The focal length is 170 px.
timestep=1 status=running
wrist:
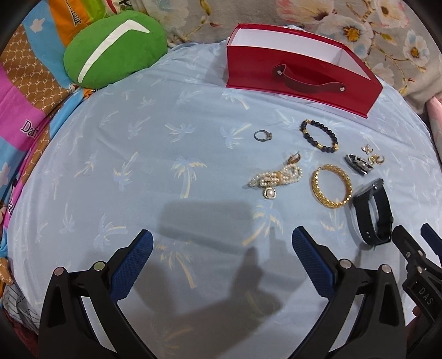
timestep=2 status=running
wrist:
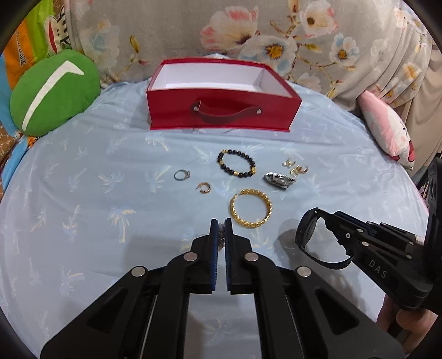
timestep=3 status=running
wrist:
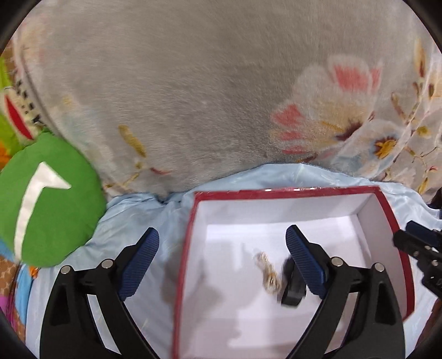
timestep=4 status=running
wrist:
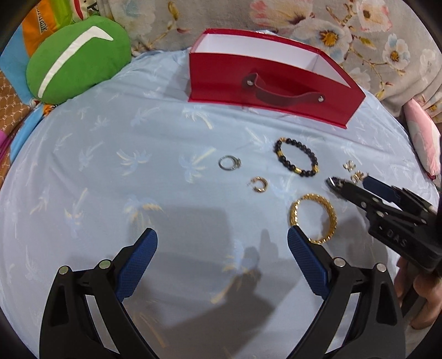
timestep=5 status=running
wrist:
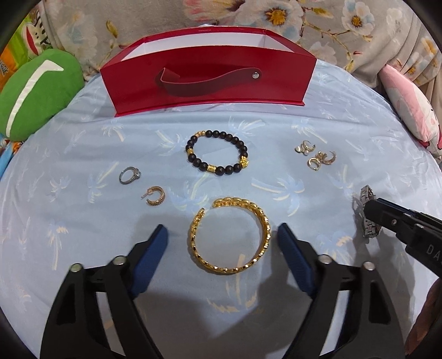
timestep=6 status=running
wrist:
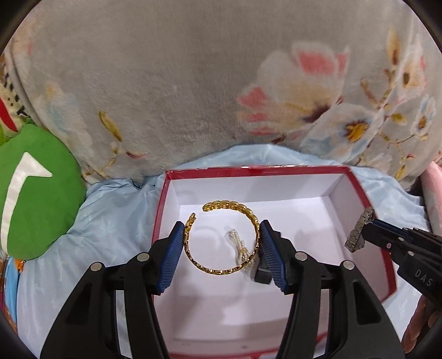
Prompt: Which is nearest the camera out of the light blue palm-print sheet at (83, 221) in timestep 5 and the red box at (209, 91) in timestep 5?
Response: The light blue palm-print sheet.

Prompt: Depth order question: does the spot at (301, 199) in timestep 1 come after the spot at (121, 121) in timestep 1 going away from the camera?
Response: No.

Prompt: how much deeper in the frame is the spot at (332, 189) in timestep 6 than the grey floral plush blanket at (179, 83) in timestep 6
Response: 3.8 in.

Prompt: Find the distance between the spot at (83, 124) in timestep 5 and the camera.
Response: 8.4 in.

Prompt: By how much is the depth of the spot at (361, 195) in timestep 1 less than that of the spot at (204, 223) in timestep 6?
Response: 5.6 in.

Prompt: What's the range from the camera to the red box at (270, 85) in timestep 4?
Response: 9.1 in.

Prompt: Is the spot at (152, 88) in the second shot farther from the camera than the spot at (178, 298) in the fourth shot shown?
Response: Yes.

